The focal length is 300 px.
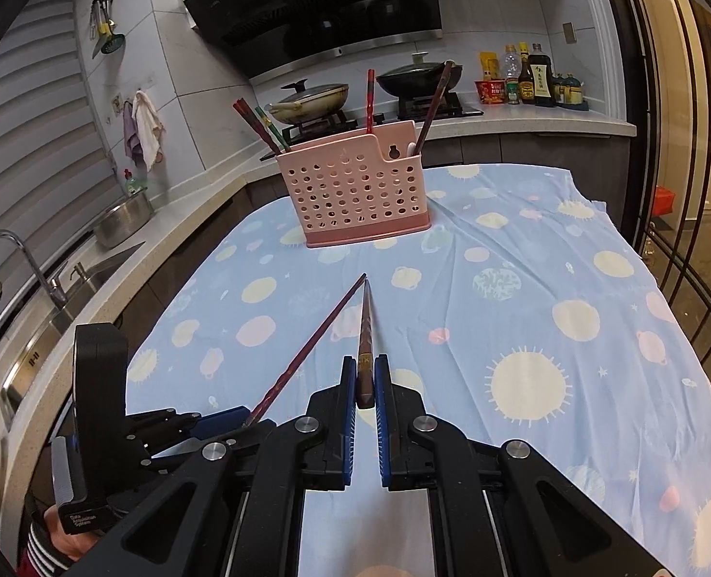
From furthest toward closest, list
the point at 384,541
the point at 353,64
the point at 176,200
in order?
the point at 353,64 → the point at 176,200 → the point at 384,541

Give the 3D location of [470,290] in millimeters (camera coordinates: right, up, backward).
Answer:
(115, -1, -287)

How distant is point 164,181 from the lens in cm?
92.0

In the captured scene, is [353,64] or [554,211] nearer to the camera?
[554,211]

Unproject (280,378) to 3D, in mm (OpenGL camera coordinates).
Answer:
(-69, -82, -260)

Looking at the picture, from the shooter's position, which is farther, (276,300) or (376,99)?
(376,99)

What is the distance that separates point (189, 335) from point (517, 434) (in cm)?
37.9

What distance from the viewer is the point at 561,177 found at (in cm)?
43.7

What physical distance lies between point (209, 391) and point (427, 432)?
0.266 metres

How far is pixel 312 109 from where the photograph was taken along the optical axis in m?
0.913

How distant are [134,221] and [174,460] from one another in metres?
0.978

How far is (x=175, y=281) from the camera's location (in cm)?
60.4

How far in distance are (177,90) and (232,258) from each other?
2.471ft

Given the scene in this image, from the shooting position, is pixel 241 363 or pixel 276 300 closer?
pixel 241 363

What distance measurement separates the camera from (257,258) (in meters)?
0.461

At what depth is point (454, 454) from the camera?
0.062 metres

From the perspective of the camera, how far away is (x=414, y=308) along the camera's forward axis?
28.8 cm

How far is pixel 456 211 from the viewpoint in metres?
0.418

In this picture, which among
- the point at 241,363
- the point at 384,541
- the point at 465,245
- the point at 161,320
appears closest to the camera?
the point at 384,541

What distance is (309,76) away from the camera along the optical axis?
1122 millimetres

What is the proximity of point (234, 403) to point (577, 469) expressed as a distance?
28.3cm

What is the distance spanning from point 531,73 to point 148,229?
1440 millimetres

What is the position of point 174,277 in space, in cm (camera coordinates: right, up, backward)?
(-41.8, 2.6, -60.0)
